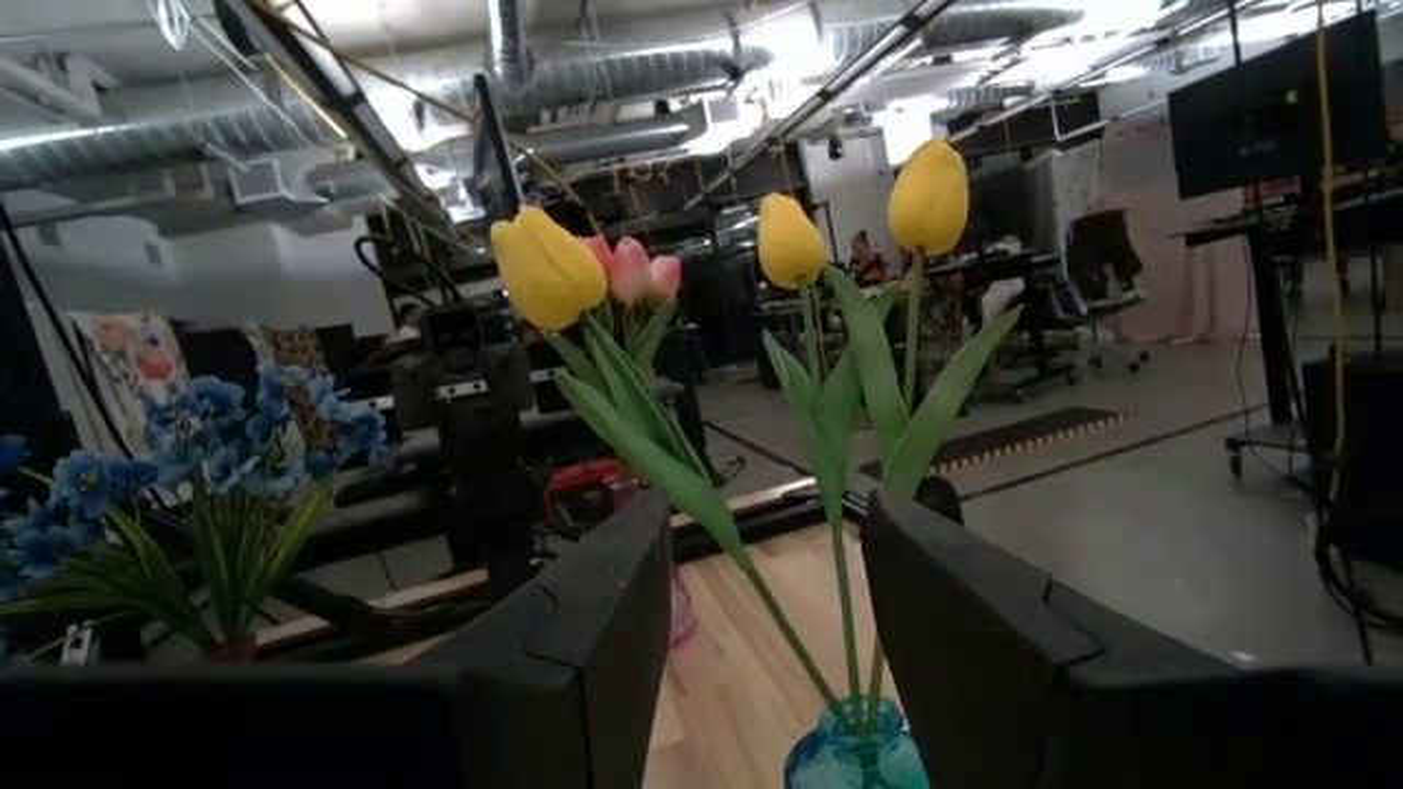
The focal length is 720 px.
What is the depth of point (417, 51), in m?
3.907
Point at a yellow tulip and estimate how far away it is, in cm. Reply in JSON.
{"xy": [553, 275], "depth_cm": 25.4}
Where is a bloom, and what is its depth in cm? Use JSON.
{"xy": [792, 242], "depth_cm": 34.0}
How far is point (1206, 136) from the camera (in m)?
2.553
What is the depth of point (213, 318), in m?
5.038
